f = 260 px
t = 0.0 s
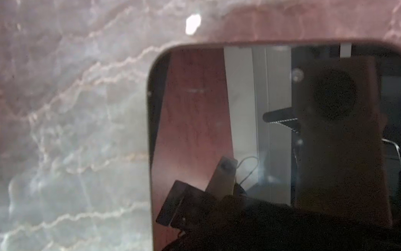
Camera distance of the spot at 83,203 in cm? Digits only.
11.1
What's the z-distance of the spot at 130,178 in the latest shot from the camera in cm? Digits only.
10.7
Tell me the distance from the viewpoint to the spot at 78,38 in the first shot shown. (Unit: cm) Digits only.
11.3
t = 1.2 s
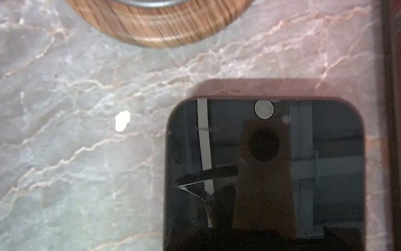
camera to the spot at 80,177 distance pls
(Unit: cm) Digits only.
11.4
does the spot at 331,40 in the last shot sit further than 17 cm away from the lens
No.
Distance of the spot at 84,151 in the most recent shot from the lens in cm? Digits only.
11.5
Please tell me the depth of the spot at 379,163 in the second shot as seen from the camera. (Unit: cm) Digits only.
8.7
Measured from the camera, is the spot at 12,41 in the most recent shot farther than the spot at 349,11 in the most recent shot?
Yes.
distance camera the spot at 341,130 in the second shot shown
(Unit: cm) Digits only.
8.3
